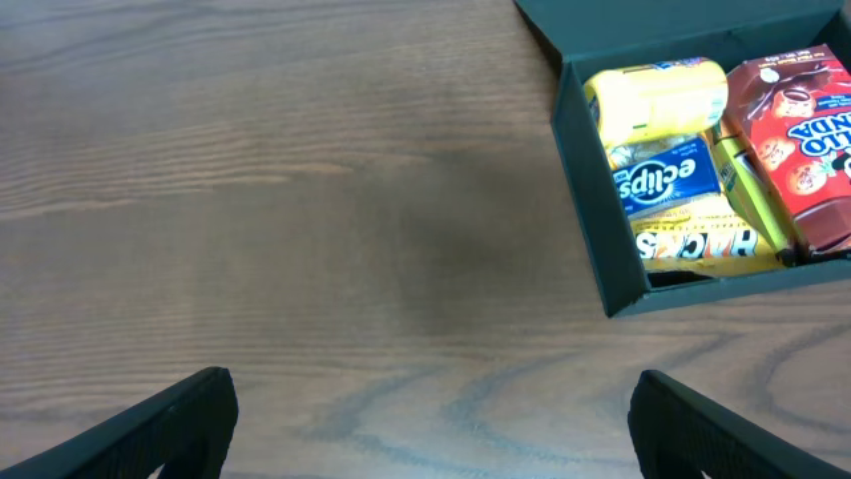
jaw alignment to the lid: right by 12.8 centimeters, then up by 7.6 centimeters
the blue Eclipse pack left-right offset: right by 17.7 centimeters
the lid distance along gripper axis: 32.0 centimeters
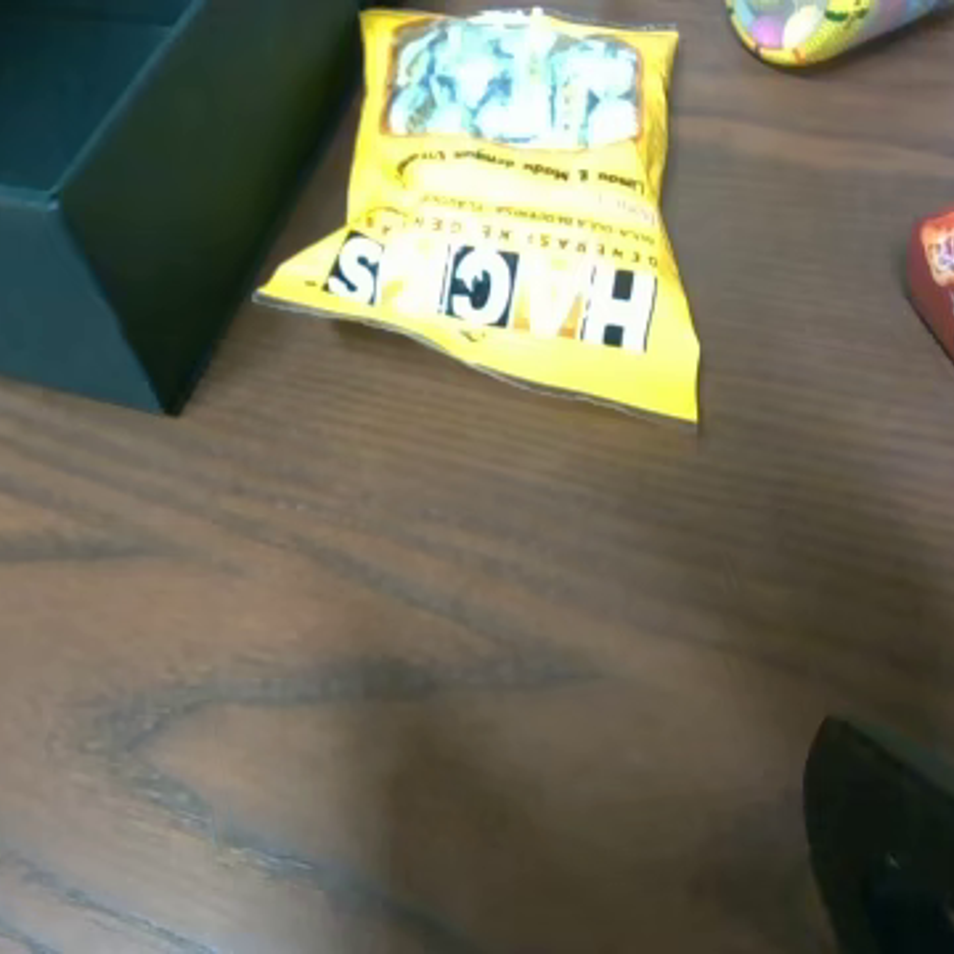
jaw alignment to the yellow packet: right by 3.1 centimeters, then up by 2.9 centimeters
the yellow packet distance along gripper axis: 15.8 centimeters
